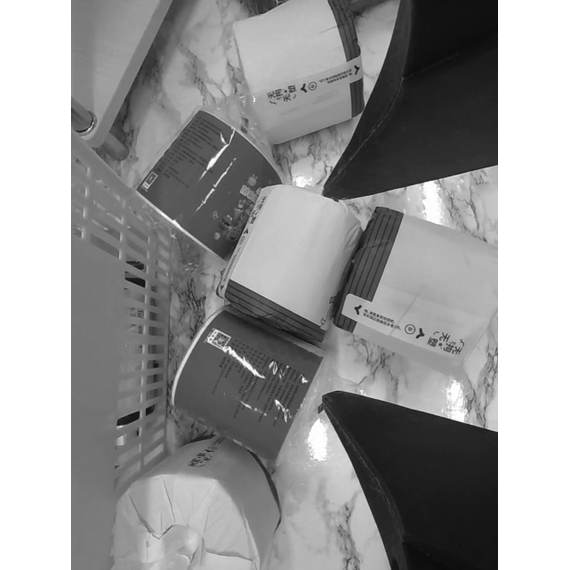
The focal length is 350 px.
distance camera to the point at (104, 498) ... 10.0 in
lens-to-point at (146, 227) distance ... 13.2 in
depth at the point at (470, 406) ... 13.4 in
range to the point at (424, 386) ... 13.7 in
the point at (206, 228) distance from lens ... 12.4 in
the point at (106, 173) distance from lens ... 10.8 in
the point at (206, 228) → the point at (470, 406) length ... 12.1 in
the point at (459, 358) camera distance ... 10.6 in
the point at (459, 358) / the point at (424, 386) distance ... 3.6 in
